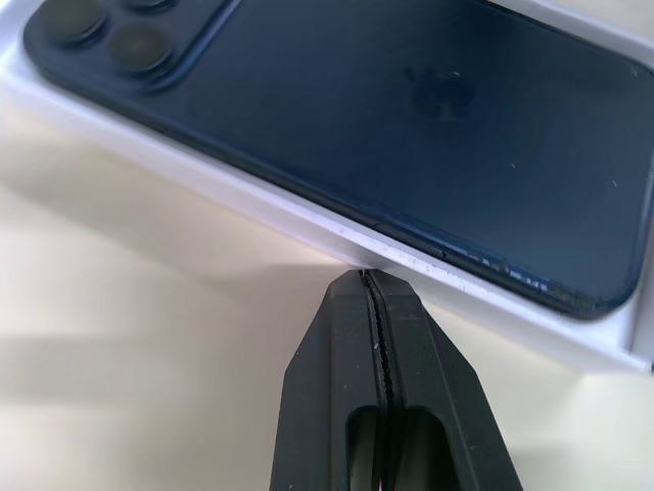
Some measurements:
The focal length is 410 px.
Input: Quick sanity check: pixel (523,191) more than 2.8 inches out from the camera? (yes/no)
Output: yes
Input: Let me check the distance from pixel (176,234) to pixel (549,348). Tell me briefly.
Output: The distance separating pixel (176,234) and pixel (549,348) is roughly 3.9 inches.
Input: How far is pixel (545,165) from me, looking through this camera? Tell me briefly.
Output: From where the picture was taken, pixel (545,165) is about 3.9 inches away.
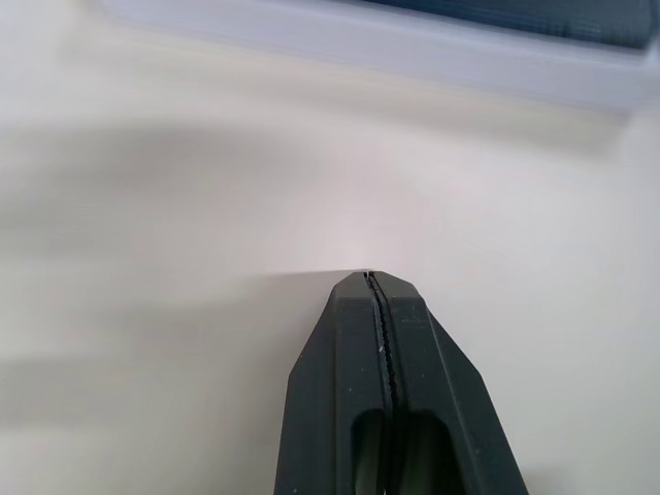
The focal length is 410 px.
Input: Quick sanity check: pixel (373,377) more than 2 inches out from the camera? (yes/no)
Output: yes
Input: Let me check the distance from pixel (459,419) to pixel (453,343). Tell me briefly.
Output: The distance separating pixel (459,419) and pixel (453,343) is roughly 0.6 inches.
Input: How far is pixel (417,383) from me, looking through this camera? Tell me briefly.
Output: From where the picture was taken, pixel (417,383) is about 2.4 inches away.
